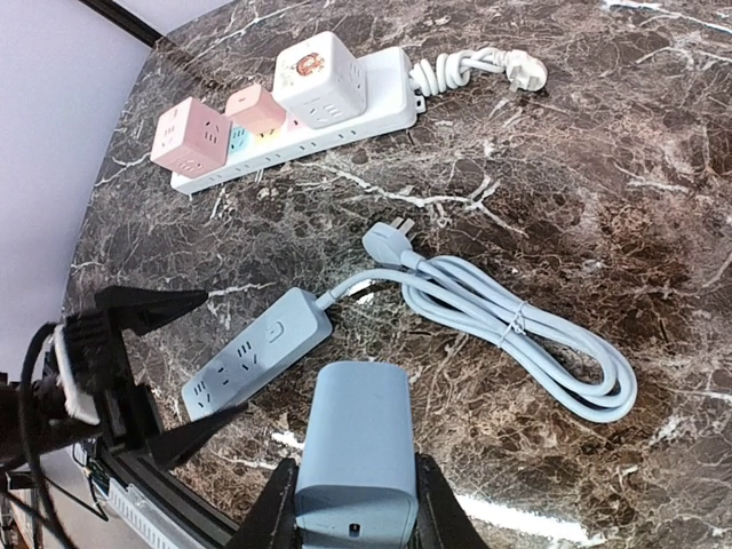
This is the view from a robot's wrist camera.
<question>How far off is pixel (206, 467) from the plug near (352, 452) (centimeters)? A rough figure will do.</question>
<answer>35 cm</answer>
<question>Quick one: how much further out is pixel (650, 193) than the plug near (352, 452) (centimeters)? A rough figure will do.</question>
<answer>14 cm</answer>
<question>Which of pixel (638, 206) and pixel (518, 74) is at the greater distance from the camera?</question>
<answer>pixel (518, 74)</answer>
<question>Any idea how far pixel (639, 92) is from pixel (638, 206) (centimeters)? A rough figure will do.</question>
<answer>10 cm</answer>
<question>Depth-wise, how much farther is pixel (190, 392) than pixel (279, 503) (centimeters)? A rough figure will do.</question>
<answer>28 cm</answer>
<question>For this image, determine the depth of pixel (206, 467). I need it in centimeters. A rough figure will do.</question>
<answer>35 cm</answer>
